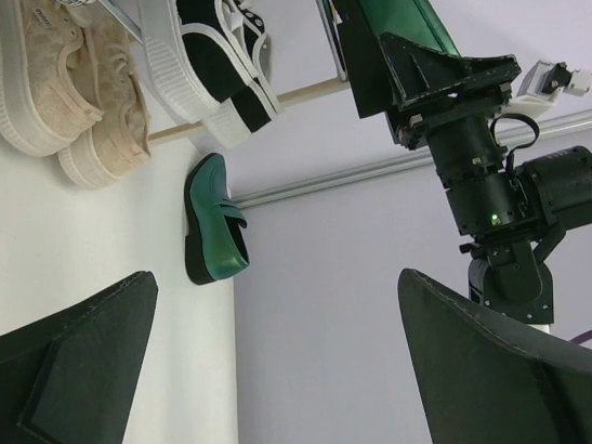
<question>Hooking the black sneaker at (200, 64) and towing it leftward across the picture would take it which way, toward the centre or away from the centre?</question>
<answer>away from the centre</answer>
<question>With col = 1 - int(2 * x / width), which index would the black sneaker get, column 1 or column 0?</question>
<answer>column 1</answer>
